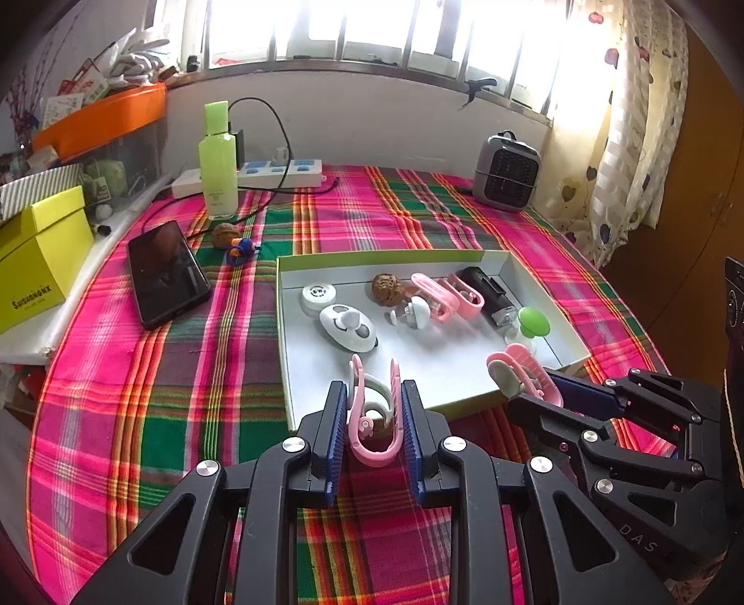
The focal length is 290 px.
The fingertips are 5.5 cm off the tabletop.
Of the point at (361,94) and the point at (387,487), the point at (387,487) is lower.
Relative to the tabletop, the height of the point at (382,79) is 18.2 cm.
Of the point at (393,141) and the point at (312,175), the point at (393,141) is higher.
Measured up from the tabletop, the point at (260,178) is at 1.8 cm.
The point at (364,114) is 9.6 cm above the tabletop.
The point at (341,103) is 11.9 cm above the tabletop.
